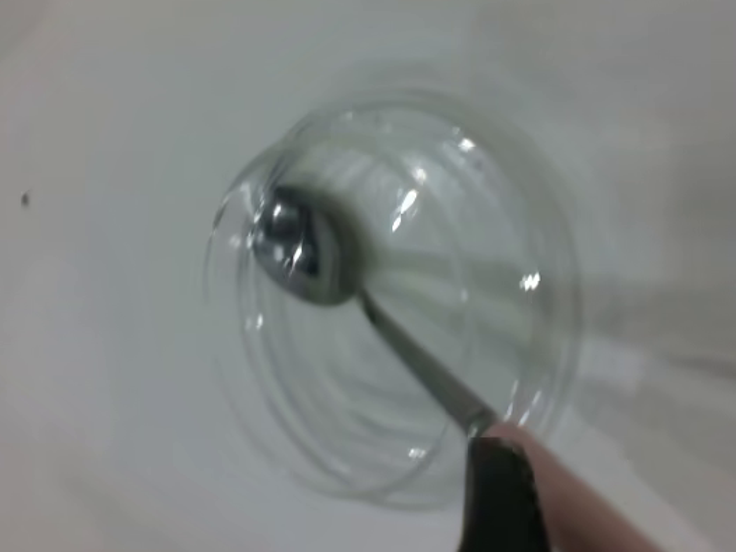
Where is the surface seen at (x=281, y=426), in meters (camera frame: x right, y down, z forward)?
(-0.023, 0.040, 0.223)

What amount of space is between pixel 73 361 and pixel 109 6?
11.6 cm

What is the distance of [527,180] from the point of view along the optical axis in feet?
0.56

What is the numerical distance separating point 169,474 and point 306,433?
62 millimetres

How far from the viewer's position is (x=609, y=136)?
15.8 cm

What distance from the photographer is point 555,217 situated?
16.7 cm

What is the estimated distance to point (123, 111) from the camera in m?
0.25

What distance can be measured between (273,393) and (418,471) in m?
0.05

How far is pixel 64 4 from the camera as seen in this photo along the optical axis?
0.26 meters

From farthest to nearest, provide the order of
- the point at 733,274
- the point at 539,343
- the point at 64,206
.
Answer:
the point at 64,206, the point at 539,343, the point at 733,274

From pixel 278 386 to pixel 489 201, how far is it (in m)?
0.08

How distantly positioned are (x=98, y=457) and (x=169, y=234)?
0.09 meters

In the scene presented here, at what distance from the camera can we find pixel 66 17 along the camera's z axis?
26.4 centimetres

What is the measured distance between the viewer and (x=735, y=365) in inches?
5.87

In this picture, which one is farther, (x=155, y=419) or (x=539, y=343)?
(x=155, y=419)

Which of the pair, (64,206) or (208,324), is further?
(64,206)

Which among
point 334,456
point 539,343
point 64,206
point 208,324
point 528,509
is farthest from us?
point 64,206

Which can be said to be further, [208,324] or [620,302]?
[208,324]

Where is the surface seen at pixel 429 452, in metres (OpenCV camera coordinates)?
(0.014, 0.040, 0.193)

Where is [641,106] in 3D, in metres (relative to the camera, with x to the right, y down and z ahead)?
(0.049, -0.030, 0.153)

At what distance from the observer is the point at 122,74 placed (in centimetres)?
25.0

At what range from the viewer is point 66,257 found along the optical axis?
28.1 centimetres
